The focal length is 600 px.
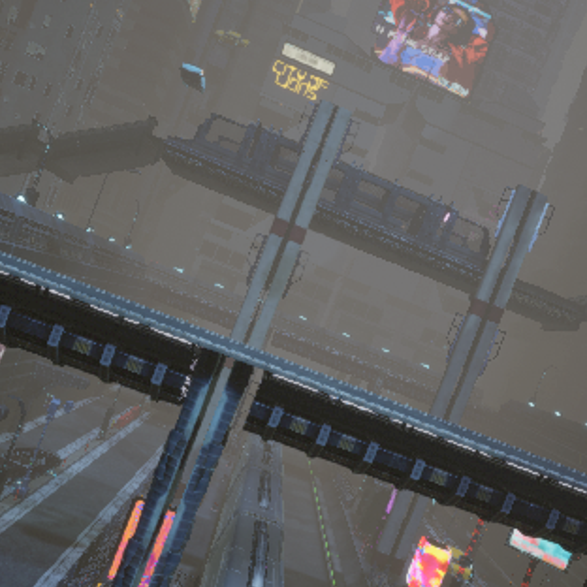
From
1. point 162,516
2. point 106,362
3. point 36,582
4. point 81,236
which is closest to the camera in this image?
point 106,362

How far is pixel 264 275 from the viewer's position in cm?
3891

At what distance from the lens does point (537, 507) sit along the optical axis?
1551 centimetres

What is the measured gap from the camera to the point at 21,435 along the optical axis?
40.1 metres

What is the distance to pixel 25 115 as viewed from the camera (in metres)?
61.7

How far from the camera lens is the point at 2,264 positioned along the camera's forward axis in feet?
50.9

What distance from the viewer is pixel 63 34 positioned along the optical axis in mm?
62132

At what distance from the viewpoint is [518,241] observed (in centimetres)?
3943

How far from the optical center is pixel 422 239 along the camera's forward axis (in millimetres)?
40425

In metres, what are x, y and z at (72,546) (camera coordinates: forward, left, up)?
(27.69, 10.15, -11.79)

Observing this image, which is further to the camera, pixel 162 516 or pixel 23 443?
pixel 23 443

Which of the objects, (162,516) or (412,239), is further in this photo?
(412,239)

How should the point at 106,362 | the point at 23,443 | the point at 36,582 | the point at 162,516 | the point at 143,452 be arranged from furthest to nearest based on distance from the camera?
the point at 143,452 → the point at 23,443 → the point at 36,582 → the point at 162,516 → the point at 106,362

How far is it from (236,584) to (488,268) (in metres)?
26.8

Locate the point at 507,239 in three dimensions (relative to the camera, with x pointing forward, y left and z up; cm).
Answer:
(3940, -1423, 344)

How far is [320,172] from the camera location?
3931cm

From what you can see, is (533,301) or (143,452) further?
(143,452)

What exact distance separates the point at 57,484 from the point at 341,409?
2511cm

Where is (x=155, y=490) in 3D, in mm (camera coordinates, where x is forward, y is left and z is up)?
(15353, 3509, -5095)

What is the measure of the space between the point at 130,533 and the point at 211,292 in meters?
50.8

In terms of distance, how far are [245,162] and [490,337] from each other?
64.9 ft

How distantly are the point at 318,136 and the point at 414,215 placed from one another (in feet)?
34.7

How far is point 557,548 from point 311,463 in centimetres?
4292
